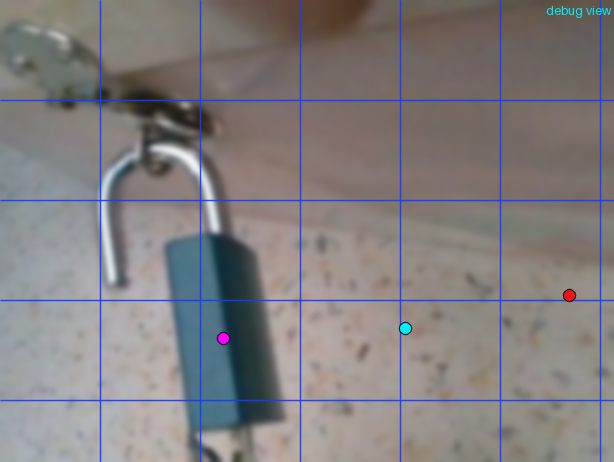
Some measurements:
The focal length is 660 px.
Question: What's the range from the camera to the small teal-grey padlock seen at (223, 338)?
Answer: The depth is 0.079m.

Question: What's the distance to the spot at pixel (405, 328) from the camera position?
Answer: Roughly 0.129m.

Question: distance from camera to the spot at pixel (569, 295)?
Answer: Roughly 0.113m from the viewpoint.

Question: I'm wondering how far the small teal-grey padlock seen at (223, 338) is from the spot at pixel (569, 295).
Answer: ~0.063m

